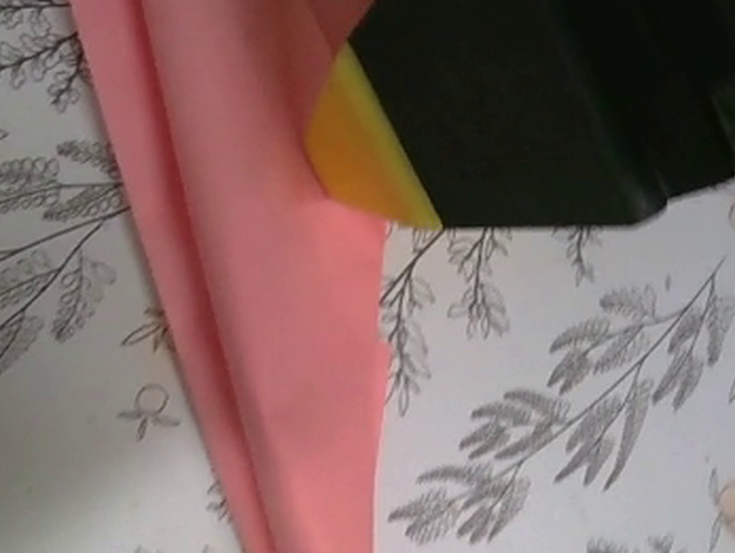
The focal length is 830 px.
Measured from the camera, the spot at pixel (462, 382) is 0.183 m away.
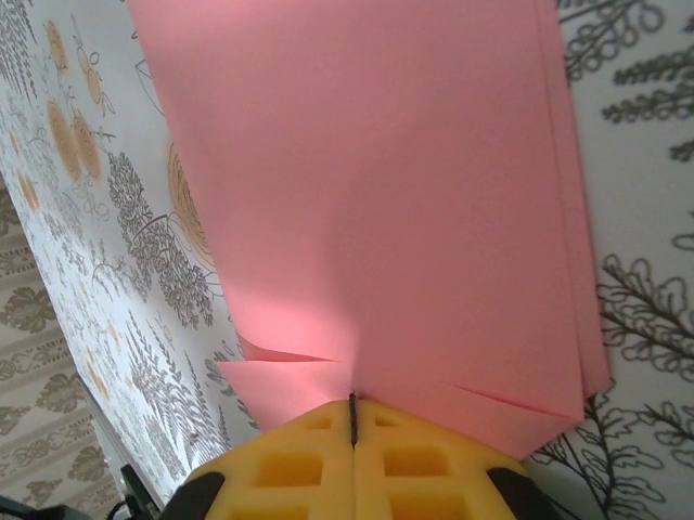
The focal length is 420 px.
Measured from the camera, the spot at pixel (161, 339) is 0.199 m away.
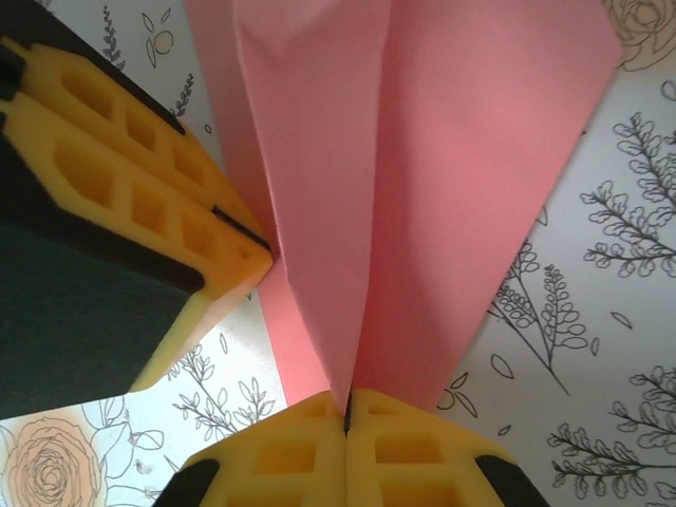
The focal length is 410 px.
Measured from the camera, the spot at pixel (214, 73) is 0.121 m away.
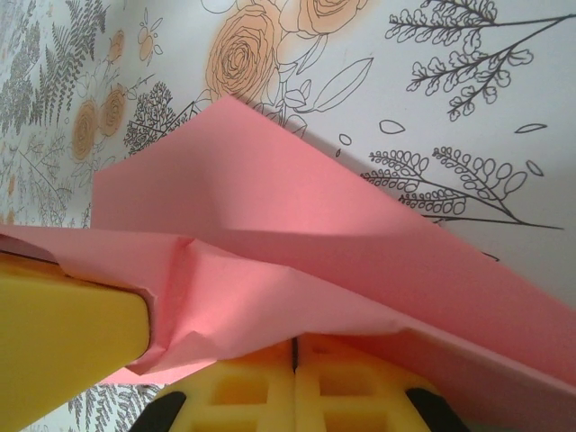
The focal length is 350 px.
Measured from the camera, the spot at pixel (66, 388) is 0.074 m away.
